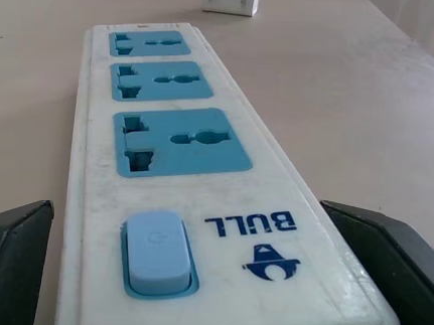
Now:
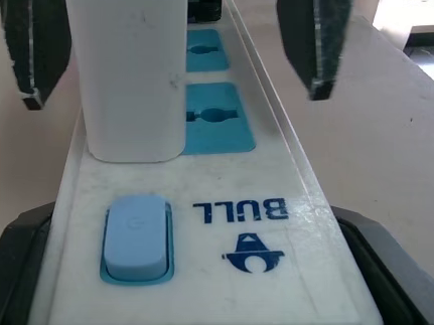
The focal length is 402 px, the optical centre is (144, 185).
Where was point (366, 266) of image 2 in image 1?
on the gripper
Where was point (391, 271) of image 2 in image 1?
on the gripper
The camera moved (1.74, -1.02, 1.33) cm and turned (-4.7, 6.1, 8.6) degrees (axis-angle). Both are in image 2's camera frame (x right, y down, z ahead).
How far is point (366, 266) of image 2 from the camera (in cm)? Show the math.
Match in image 1: it moves with the camera, so can't triangulate
Estimated depth ~ 6.9 cm
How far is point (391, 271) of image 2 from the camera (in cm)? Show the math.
Match in image 1: it moves with the camera, so can't triangulate
Estimated depth ~ 6.5 cm
